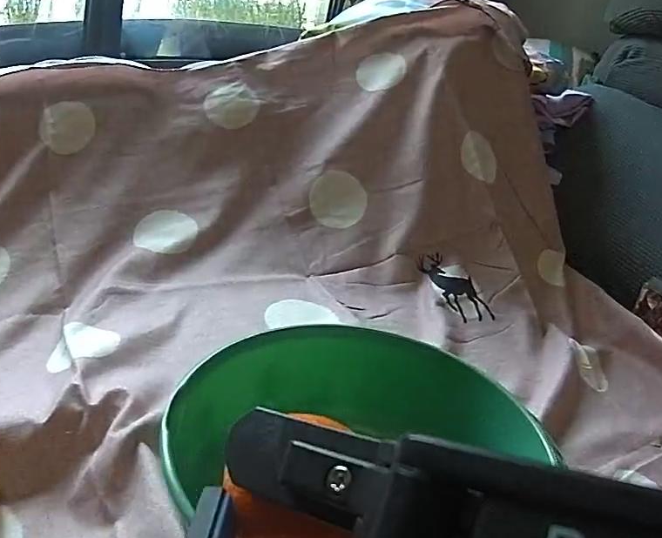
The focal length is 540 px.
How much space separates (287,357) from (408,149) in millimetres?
377

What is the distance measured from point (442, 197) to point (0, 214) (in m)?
0.48

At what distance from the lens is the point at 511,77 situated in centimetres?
66.9

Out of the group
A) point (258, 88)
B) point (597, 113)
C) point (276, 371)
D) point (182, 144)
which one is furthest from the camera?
point (597, 113)

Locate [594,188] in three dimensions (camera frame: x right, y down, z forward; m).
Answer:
(0.386, -0.133, 0.720)

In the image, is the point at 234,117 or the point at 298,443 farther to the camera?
the point at 234,117

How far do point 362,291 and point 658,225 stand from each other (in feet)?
1.45

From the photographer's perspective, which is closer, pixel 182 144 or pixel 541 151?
pixel 182 144

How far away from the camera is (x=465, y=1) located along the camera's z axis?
2.182 feet

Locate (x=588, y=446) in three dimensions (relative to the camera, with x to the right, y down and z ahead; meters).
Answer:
(0.223, 0.142, 0.401)

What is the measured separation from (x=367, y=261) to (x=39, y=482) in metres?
0.40

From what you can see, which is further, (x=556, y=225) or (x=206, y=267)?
(x=556, y=225)

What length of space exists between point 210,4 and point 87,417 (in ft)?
4.18

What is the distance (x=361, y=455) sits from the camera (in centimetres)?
9.3

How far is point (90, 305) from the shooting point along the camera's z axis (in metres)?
0.42

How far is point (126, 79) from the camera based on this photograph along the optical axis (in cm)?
59.0

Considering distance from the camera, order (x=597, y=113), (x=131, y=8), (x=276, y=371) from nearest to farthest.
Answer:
(x=276, y=371) < (x=597, y=113) < (x=131, y=8)

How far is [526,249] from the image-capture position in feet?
2.12

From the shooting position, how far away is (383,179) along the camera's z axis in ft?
2.03

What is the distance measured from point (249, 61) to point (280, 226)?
241mm

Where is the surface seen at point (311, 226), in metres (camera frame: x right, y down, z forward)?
(-0.021, -0.047, 0.592)

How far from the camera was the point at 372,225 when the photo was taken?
0.60 m

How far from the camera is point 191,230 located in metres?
0.54
